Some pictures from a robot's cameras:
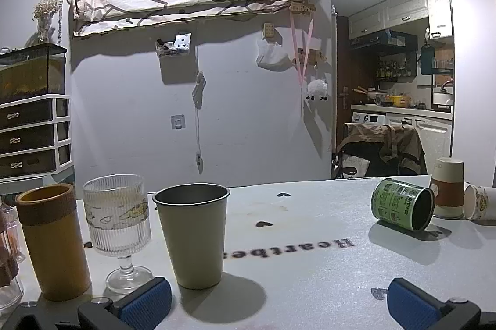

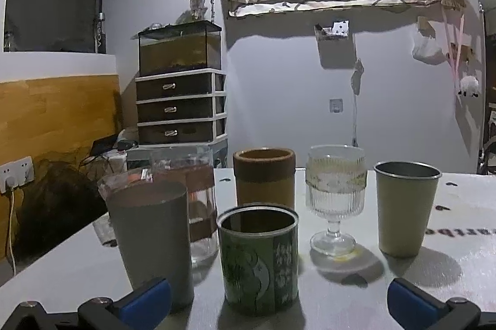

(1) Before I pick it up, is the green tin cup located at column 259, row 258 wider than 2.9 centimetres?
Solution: yes
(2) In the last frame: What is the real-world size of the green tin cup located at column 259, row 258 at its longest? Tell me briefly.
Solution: About 10.9 centimetres.
